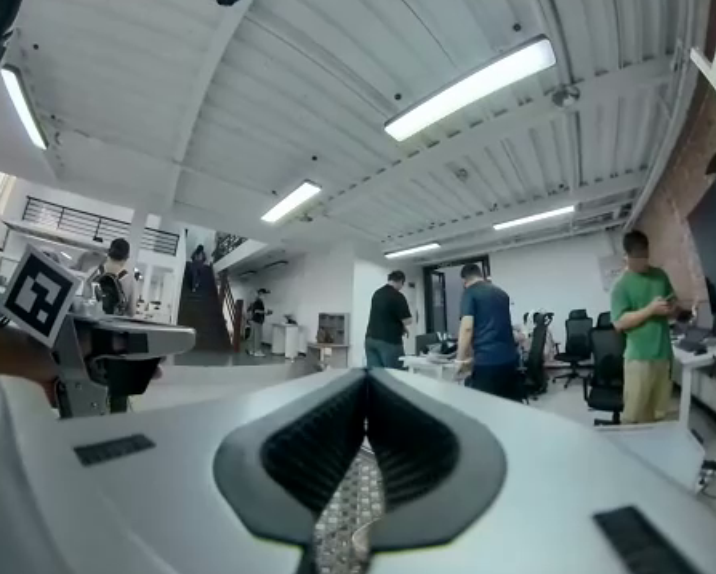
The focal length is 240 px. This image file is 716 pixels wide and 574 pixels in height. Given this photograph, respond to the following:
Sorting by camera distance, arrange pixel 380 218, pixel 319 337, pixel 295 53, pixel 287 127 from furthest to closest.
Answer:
pixel 319 337
pixel 380 218
pixel 287 127
pixel 295 53

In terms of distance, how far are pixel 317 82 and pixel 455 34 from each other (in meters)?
1.06

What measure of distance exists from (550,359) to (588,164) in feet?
9.34

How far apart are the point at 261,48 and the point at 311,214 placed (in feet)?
8.20

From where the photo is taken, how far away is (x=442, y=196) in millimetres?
3171

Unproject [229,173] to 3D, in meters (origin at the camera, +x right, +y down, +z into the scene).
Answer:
(-1.652, -1.389, 2.674)

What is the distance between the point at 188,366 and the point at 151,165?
2959 mm

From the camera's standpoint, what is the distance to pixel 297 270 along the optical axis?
5.91m

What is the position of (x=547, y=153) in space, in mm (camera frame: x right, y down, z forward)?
(2134, -1442, 2015)

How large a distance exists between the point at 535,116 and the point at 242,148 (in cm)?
282.7

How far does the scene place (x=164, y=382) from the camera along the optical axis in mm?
3059

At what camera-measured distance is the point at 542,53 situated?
729 millimetres

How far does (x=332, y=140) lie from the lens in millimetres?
2126

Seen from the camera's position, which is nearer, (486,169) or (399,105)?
(399,105)

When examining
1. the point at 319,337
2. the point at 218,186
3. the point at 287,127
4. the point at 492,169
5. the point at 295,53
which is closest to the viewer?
the point at 295,53

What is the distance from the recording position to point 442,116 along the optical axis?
1.32m

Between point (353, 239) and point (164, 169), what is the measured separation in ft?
11.24

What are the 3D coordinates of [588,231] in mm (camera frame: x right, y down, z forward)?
(4161, -858, 3249)

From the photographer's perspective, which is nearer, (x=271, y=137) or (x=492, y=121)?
(x=492, y=121)

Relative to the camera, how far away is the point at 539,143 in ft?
6.23

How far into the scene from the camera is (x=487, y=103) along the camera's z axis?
152.0 cm

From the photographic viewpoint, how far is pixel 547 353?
295.6cm

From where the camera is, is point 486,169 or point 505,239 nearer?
point 486,169
